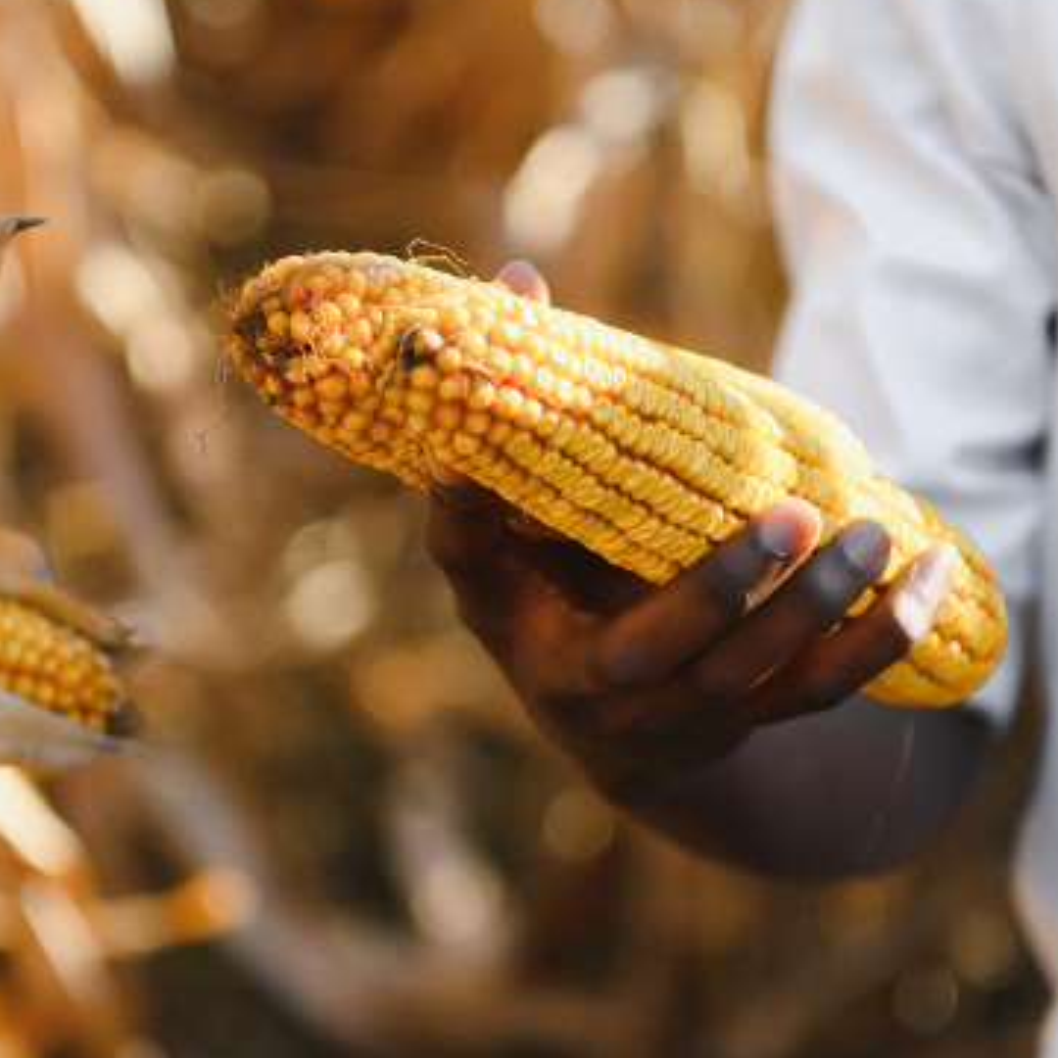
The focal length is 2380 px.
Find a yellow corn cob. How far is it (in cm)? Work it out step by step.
Pixel: (586, 430)
Edges: (245, 295), (997, 595)
Apparent size = sqrt((997 - 245)**2 + (595 - 295)**2) = 810 px
Real size ~ 19.5 cm
Distance from the camera = focal length * real size / apparent size = 2380 * 19.5 / 810 = 57.3 cm
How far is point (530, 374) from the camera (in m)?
0.558
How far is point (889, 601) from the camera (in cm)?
63.6
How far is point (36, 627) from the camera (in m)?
0.726
